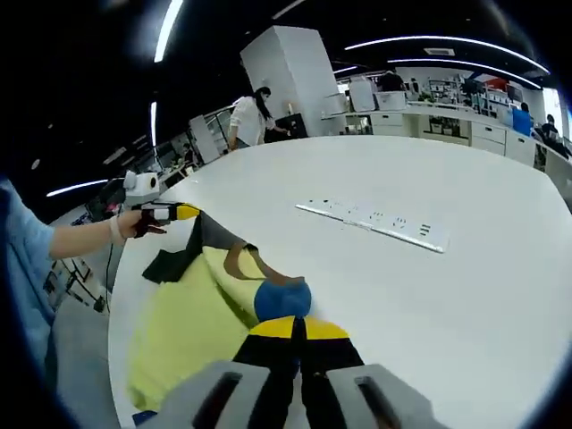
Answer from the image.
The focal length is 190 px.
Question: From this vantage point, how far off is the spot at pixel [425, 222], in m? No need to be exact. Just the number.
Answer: 0.25

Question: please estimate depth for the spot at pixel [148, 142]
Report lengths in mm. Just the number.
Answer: 4113

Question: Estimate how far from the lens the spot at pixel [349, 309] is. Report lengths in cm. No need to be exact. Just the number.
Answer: 19

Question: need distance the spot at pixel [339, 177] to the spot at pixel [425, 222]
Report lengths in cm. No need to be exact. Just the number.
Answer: 26

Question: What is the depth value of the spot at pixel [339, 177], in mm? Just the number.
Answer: 461

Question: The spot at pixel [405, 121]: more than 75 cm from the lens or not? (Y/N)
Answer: Y

